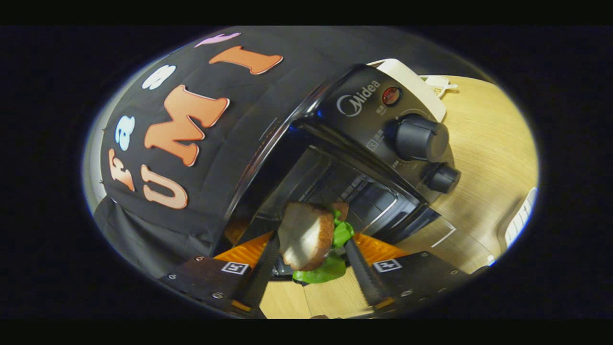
What's the distance from my viewpoint to the spot at pixel (x=357, y=250)?
a: 9.7 cm
b: 3.4 cm
c: 5.7 cm
d: 16.5 cm
a
How far back from the lens is the spot at pixel (x=253, y=261)?
a: 8.6 cm
b: 12.8 cm
a
Now determine: the spot at pixel (x=393, y=217) or the spot at pixel (x=381, y=165), which is farther from the camera?
a: the spot at pixel (x=381, y=165)
b: the spot at pixel (x=393, y=217)
b
Can you estimate how far the spot at pixel (x=320, y=112) is from the spot at pixel (x=357, y=250)?
a: 38.5 cm
b: 19.9 cm
c: 10.3 cm
c
Is it the case that the spot at pixel (x=320, y=112) is closer to the camera than the spot at pixel (x=345, y=240)?
a: No
b: Yes
b
Is the spot at pixel (x=421, y=206) in excess of 10 cm from the lens?
a: No
b: Yes
b
How long would a straight line from the spot at pixel (x=381, y=165) to the spot at pixel (x=393, y=217) be?
a: 23.9 cm
b: 50.3 cm
c: 5.4 cm
d: 11.3 cm
d
